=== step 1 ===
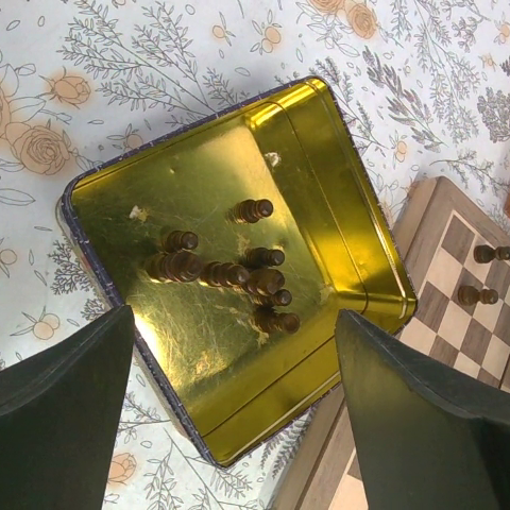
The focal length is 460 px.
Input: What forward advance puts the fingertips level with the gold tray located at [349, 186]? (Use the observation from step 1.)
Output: 14.3 cm
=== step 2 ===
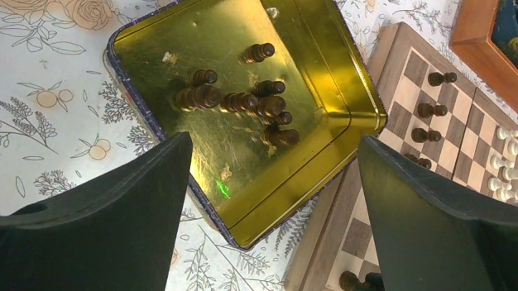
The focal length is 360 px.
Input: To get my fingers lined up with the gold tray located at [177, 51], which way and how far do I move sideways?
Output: Left by 7.7 cm
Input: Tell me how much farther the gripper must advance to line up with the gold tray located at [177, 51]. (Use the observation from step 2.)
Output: 11.8 cm
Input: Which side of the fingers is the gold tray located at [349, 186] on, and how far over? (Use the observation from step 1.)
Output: Right by 7.0 cm
